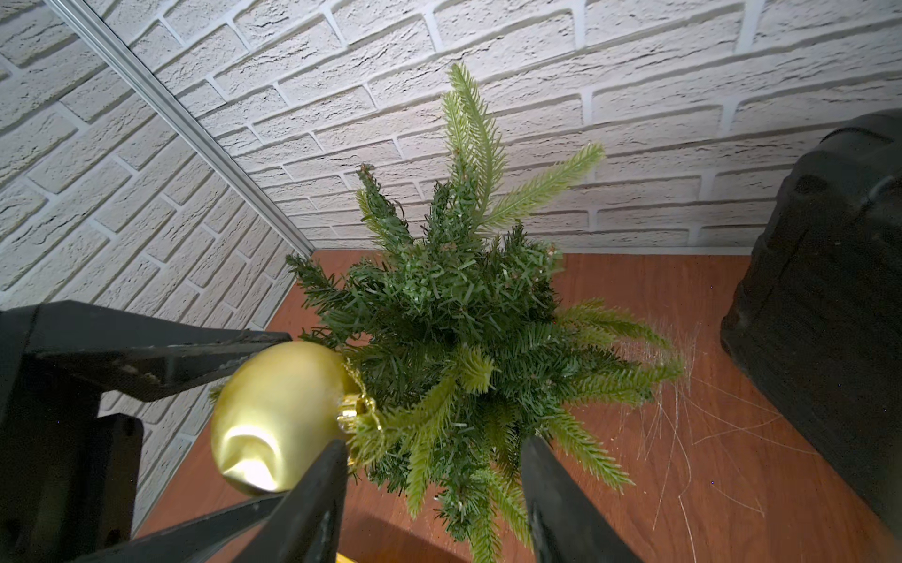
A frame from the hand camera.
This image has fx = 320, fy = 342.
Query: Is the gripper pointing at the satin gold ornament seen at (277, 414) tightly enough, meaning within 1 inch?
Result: No.
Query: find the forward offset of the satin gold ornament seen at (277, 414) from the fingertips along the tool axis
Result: 0.7 inches.
